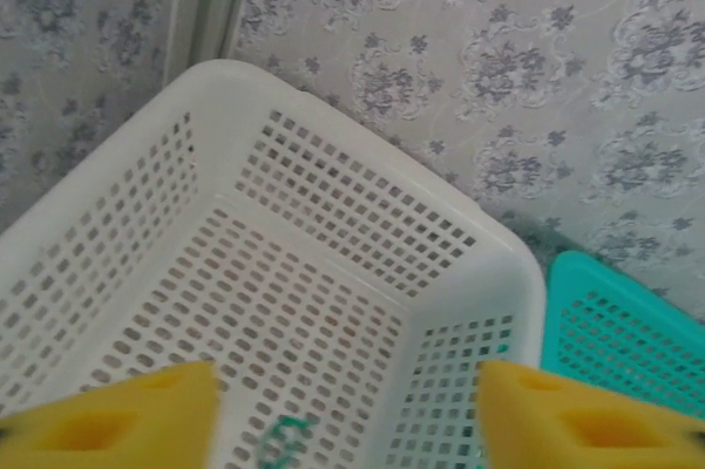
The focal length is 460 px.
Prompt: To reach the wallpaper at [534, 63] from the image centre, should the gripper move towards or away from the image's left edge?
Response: away from

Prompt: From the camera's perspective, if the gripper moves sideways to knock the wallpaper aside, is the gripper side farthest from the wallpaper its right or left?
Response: left

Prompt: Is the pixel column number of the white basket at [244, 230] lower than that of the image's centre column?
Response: yes

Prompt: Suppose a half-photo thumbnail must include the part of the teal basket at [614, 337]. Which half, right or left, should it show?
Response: right

